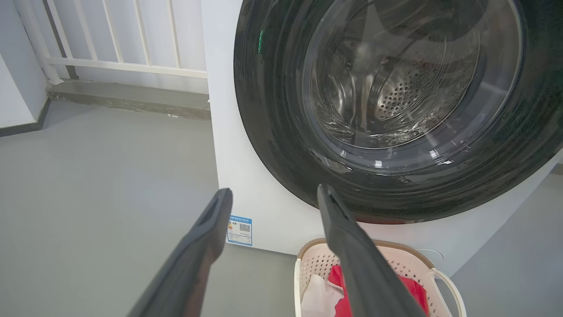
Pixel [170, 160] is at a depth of eighty-one centimetres.
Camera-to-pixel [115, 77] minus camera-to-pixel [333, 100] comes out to eighty-two centimetres.
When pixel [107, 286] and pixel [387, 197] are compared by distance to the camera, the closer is pixel [387, 197].
